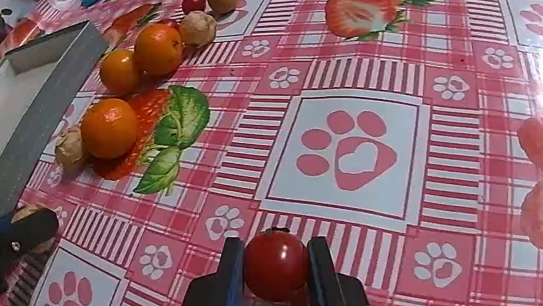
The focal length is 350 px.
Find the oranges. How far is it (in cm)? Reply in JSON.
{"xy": [109, 129], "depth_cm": 19.5}
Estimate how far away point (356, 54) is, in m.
0.198
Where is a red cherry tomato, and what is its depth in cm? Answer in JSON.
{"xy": [276, 266], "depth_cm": 10.9}
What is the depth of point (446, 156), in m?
0.147
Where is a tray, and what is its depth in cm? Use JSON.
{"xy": [53, 90], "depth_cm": 25.8}
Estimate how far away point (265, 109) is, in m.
0.196
